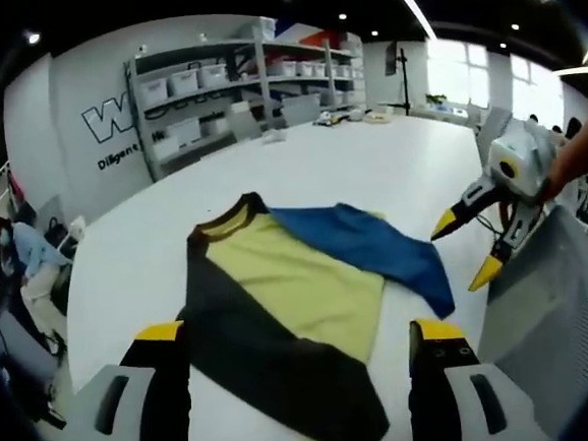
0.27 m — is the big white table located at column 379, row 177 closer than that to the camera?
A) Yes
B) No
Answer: B) No
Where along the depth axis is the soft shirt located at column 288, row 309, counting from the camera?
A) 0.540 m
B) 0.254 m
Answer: B) 0.254 m
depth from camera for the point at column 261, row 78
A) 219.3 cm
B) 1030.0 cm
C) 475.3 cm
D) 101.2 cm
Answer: A) 219.3 cm
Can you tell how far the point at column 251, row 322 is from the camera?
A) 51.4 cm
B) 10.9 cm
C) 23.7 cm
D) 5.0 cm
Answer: C) 23.7 cm
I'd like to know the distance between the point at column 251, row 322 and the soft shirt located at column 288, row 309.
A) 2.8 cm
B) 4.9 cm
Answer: B) 4.9 cm
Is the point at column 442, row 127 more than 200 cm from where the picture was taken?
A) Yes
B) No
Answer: B) No
